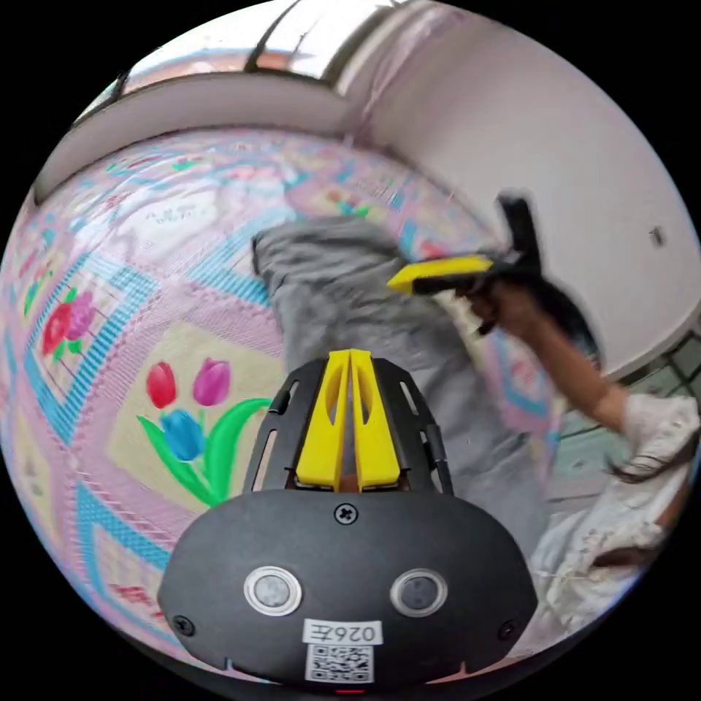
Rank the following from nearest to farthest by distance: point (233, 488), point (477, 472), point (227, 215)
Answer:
point (233, 488) → point (477, 472) → point (227, 215)

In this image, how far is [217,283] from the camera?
0.22 m

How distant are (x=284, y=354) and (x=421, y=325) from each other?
0.571 ft

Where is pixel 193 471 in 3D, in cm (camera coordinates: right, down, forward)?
(-14.1, 10.0, 13.1)

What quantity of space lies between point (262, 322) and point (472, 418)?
0.918 ft

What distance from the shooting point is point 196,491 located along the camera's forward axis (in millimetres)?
124

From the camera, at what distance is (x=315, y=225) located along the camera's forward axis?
0.28 metres

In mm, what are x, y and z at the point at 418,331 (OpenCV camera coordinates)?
(83, -34, 253)

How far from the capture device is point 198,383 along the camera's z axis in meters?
0.17

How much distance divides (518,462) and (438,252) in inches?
18.59

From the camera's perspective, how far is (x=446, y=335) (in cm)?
26.6

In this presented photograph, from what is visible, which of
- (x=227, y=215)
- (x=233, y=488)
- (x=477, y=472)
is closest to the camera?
(x=233, y=488)

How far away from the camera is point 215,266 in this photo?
230 mm

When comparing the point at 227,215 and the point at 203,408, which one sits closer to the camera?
the point at 203,408

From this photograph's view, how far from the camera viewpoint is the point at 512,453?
8.88 inches

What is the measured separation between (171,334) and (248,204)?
32.3cm

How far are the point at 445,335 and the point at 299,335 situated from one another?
19.3cm

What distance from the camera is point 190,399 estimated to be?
15.6 centimetres

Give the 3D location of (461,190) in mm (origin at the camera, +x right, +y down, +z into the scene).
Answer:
(678, -1051, 927)

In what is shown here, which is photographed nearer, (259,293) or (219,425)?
(219,425)

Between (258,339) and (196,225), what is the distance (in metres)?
0.28

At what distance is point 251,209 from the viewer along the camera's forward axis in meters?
0.31
